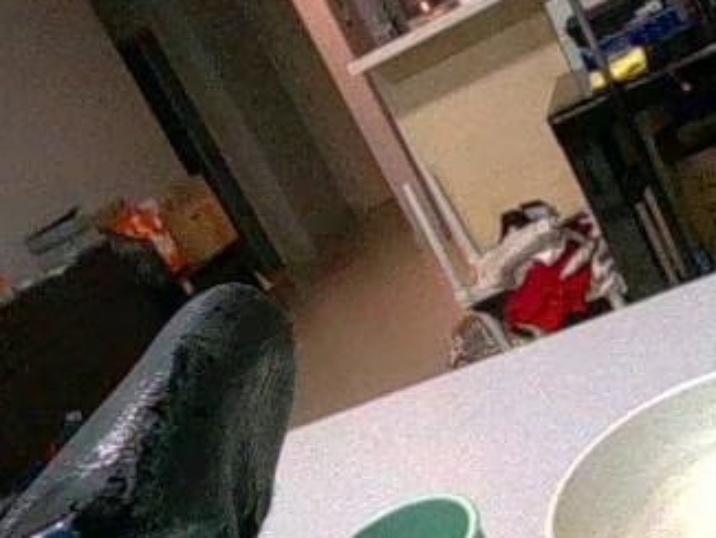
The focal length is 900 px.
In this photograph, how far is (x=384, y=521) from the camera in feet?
1.373

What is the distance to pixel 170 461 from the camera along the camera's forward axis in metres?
0.069

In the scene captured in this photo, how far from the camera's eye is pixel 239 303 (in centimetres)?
9.0

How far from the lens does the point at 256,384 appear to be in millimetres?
84

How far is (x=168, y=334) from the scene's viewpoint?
3.49 inches

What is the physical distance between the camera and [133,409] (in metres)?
0.072

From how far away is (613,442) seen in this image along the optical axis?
16.19 inches

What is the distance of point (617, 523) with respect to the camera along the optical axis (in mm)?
391
